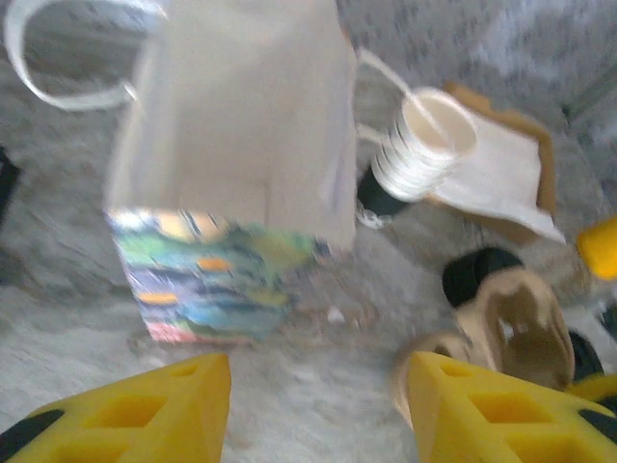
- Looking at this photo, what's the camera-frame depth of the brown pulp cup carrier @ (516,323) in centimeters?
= 34.4
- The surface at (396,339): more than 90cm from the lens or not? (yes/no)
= No.
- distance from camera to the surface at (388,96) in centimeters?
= 65.5
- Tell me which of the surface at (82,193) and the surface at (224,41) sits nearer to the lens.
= surface at (224,41)
